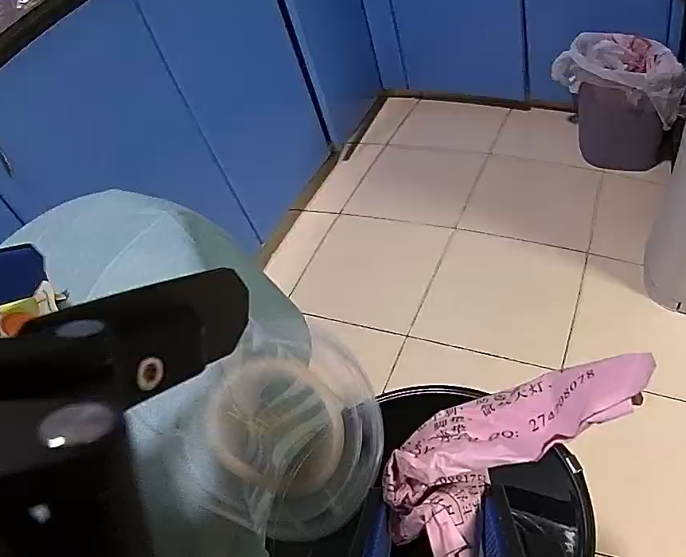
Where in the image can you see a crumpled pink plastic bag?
(500, 442)

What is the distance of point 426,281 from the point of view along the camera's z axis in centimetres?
99.0

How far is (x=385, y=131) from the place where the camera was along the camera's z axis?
4.610 ft

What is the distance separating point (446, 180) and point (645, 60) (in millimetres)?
584

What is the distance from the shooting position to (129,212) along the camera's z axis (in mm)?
349

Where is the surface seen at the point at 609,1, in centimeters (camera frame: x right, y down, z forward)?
(59.3, -72.3, 93.5)

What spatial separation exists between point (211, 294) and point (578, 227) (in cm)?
103.8

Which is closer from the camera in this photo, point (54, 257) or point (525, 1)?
point (54, 257)

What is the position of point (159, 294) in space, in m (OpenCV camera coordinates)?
(-0.033, 0.002, 0.083)

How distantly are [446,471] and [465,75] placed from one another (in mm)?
1434

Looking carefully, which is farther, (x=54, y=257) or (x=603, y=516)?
(x=603, y=516)

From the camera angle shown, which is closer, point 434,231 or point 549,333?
point 549,333

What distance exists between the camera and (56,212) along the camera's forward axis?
1.389ft

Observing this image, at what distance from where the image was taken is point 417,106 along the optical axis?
146.0cm

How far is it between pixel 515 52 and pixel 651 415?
1.00 meters

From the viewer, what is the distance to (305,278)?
3.583 ft

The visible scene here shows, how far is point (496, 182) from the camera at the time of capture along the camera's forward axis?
1132 millimetres

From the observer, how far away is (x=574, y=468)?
25.8cm
